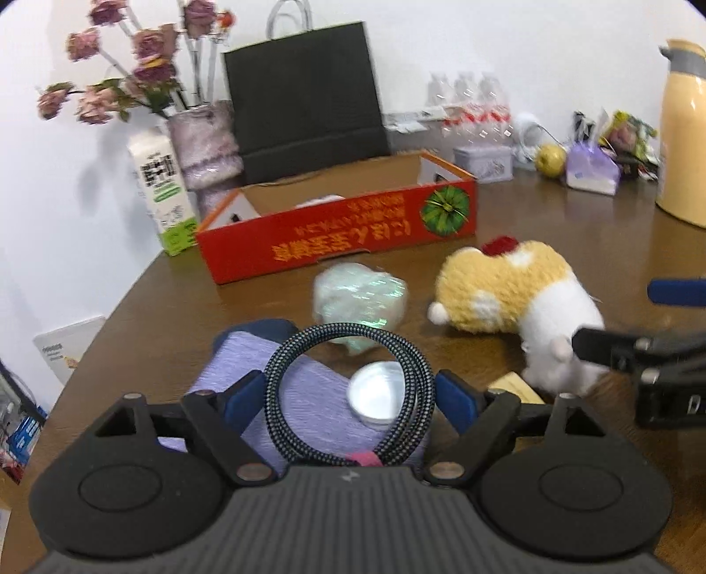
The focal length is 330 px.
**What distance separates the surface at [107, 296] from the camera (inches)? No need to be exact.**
The surface at [107, 296] sits about 29 in away.

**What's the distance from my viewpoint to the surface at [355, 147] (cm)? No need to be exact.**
It's 53 cm away.

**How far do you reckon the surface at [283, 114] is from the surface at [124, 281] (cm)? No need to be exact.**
Best guess: 59 cm.

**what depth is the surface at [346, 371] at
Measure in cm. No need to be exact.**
It's about 23 cm away.

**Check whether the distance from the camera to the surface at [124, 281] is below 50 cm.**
no

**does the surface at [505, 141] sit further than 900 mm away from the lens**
no

